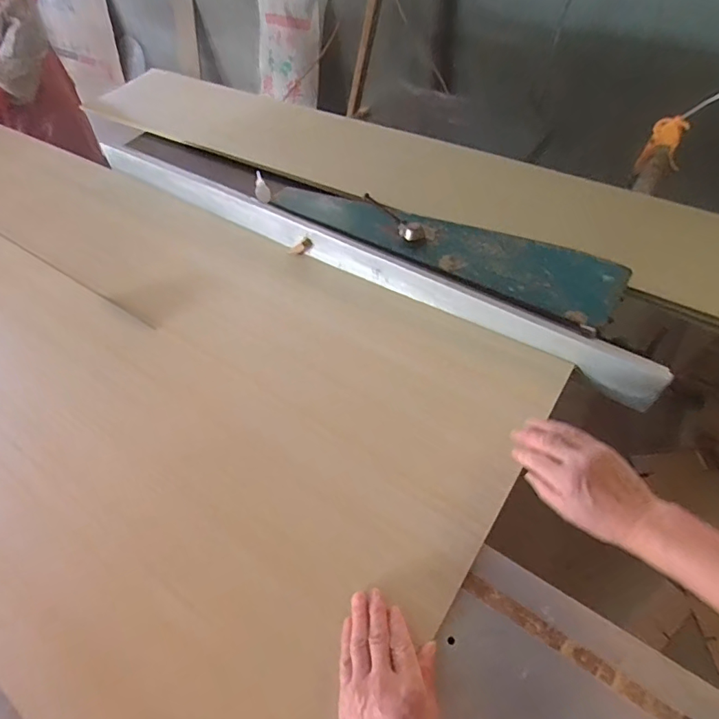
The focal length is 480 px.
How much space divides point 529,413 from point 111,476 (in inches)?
21.24

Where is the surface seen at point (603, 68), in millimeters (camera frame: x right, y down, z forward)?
(783, -935, 1534)

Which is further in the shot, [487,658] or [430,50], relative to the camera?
[430,50]

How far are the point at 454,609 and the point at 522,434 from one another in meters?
0.20

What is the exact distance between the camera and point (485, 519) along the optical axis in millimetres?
547

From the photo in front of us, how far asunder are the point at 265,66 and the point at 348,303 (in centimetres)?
202.8

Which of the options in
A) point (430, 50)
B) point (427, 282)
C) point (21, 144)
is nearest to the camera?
point (427, 282)

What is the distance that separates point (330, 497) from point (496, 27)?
1873 millimetres

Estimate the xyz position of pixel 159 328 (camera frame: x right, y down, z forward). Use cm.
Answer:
(-32.0, -4.9, 76.6)

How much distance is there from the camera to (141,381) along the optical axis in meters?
0.70

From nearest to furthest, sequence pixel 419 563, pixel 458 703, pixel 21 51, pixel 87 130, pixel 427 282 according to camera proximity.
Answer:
pixel 458 703, pixel 419 563, pixel 427 282, pixel 21 51, pixel 87 130

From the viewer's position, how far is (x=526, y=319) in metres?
0.66

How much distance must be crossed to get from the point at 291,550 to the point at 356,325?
0.34 meters

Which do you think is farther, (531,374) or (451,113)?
(451,113)

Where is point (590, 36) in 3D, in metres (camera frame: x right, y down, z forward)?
(0.725, -1.015, 1.501)

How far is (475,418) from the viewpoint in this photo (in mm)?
622

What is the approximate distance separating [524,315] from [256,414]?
40.0 cm

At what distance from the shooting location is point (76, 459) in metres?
0.62

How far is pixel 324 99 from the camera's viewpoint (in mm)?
2221

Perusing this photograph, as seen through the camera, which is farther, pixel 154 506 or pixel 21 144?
pixel 21 144

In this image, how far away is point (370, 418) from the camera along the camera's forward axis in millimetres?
659

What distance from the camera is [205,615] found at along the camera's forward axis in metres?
0.50

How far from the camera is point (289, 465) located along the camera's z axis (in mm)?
631
